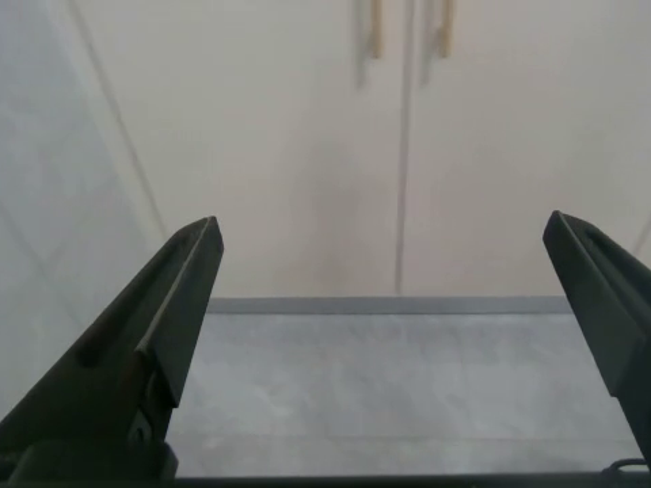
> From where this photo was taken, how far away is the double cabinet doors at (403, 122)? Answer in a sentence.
The distance between the lens and the double cabinet doors at (403, 122) is 581mm.
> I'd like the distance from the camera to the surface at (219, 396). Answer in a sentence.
The distance from the camera to the surface at (219, 396) comes out to 803mm.
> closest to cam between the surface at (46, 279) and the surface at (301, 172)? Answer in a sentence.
Between the surface at (46, 279) and the surface at (301, 172), the lens is nearest to the surface at (46, 279).
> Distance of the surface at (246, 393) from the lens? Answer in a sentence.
Along the camera's viewing axis, the surface at (246, 393) is 804mm out.
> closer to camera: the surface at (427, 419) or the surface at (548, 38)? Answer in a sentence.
In the comparison between the surface at (427, 419) and the surface at (548, 38), the closer to the camera is the surface at (548, 38).
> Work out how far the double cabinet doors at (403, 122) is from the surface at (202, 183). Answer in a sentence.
Going straight from the double cabinet doors at (403, 122) to the surface at (202, 183) covers 304mm.
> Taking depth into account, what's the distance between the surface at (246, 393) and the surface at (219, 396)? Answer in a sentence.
In the real scene, the surface at (246, 393) and the surface at (219, 396) are separated by 48mm, point to point.
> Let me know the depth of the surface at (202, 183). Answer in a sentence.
In camera coordinates, the surface at (202, 183) has a depth of 669mm.
